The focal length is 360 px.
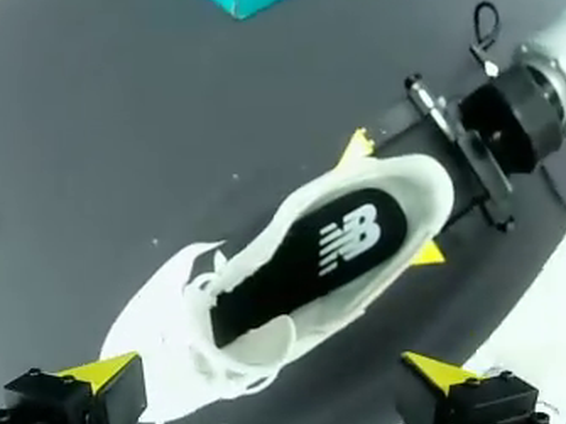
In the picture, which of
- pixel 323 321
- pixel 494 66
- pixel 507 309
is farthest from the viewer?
pixel 507 309

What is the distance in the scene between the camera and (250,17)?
0.314 metres

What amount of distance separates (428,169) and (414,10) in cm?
24.4

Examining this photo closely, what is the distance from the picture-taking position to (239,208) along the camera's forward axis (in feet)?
0.965

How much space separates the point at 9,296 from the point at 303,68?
14.36 inches

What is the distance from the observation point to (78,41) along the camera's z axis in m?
0.303

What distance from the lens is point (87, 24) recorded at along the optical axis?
12.01 inches

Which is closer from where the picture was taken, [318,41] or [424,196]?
[424,196]

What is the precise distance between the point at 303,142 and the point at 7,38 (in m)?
0.384

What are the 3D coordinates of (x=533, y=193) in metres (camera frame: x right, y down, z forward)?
(0.268, -0.022, 0.315)

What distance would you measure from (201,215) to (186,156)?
53mm

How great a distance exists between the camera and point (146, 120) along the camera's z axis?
298 mm

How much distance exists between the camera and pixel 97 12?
0.307 metres

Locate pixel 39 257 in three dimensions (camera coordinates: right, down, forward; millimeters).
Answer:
(-230, 41, 279)

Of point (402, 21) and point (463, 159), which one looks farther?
point (402, 21)

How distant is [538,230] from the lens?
311 millimetres

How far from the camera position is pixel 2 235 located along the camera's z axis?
10.93 inches

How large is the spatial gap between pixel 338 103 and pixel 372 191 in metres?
0.095

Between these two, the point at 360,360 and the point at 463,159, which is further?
the point at 360,360

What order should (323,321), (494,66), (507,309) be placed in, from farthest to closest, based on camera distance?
(507,309) → (494,66) → (323,321)

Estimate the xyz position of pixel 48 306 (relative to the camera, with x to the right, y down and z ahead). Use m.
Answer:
(-0.221, 0.087, 0.274)

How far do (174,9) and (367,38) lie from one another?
7.75 inches

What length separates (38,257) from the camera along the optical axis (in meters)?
0.278
